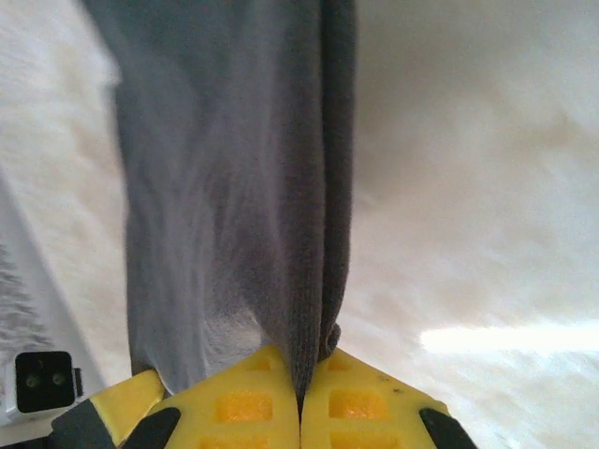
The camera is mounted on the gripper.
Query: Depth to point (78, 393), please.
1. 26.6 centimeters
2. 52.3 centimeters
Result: 1. 26.6 centimeters
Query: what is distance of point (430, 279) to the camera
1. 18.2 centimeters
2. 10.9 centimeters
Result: 1. 18.2 centimeters
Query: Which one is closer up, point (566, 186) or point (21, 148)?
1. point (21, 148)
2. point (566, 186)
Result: 2. point (566, 186)
